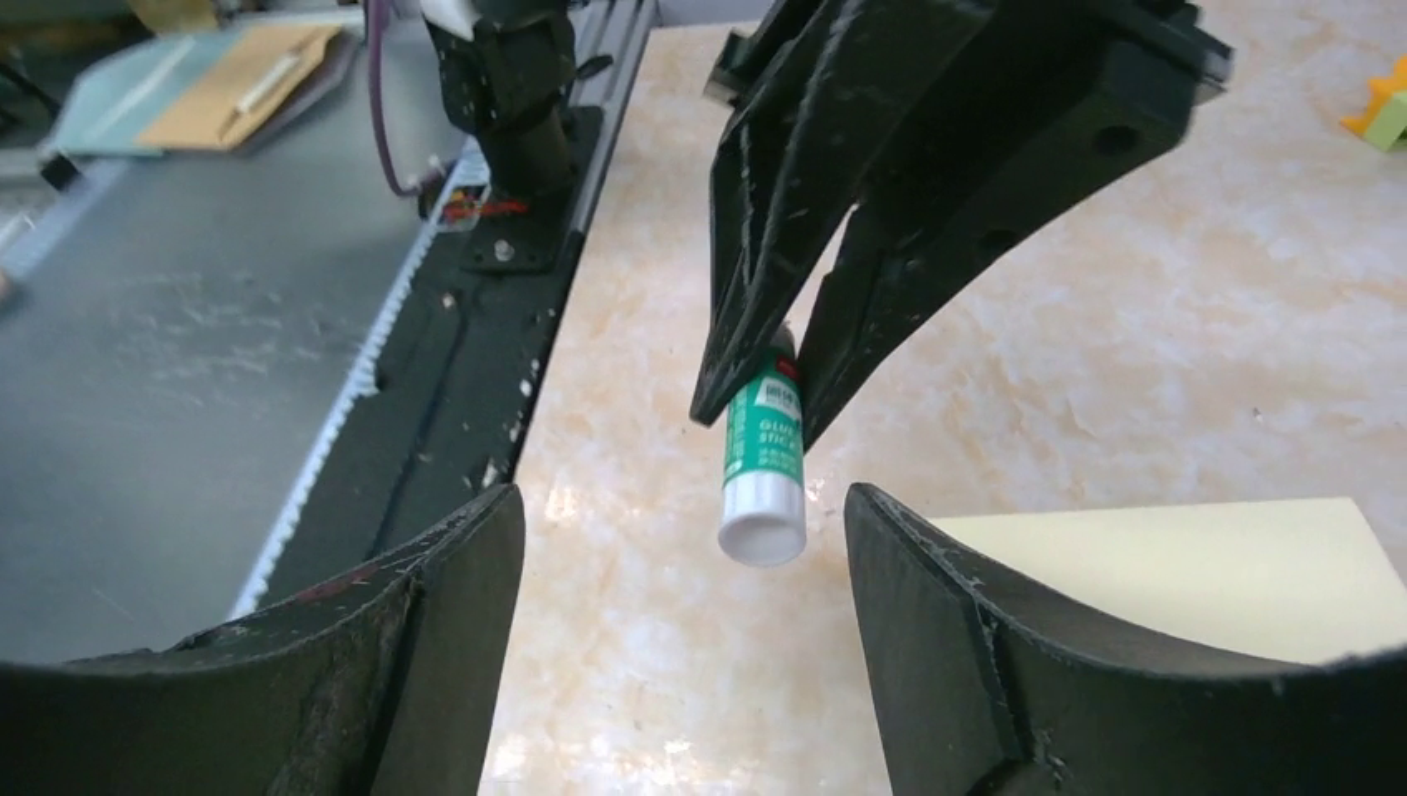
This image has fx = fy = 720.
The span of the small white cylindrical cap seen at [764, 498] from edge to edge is 1.7 centimeters.
